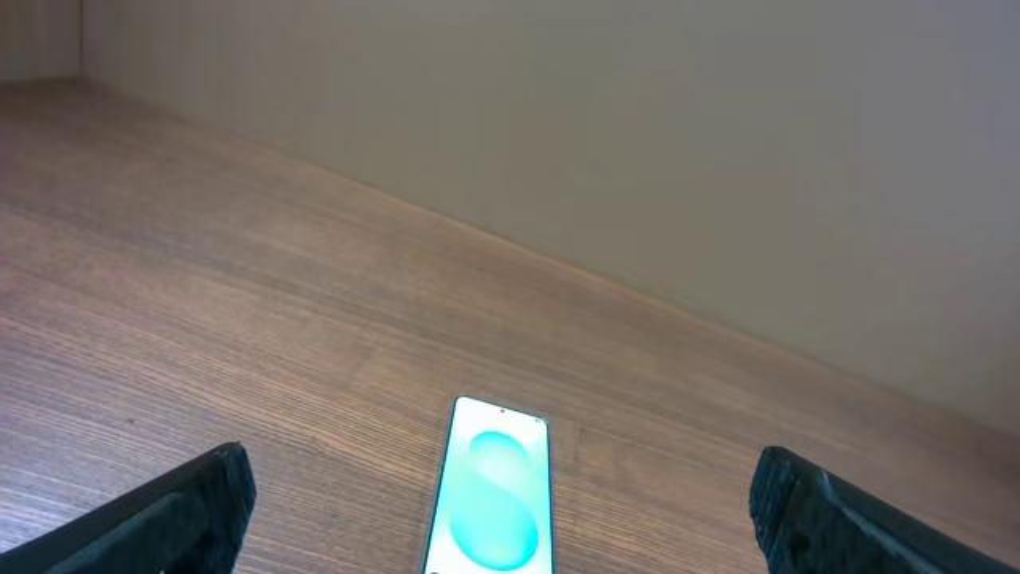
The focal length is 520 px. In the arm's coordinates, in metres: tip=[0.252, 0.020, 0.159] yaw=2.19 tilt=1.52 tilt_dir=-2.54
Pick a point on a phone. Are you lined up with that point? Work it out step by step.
Phone: at (490, 531)
Where the gripper would land, going straight down: below the image
Error right in the image ~ 0.051 m
Error up in the image ~ 0.113 m
Image right, in the arm's axes = (cos(yaw), sin(yaw)) = (cos(2.19), sin(2.19)) = (-0.580, 0.814)
Image up, in the arm's axes = (-sin(yaw), cos(yaw)) = (-0.814, -0.580)
Move = error right * image right + error up * image up = 0.051 * (-0.580, 0.814) + 0.113 * (-0.814, -0.580) = (-0.122, -0.024) m
Goal = tip + move = (0.252, 0.020) + (-0.122, -0.024) = (0.130, -0.004) m
Distance to move = sqrt((-0.122)**2 + (-0.024)**2) = 0.124 m
Lined up (within 0.02 m)? 0.124 >= 0.02, so no
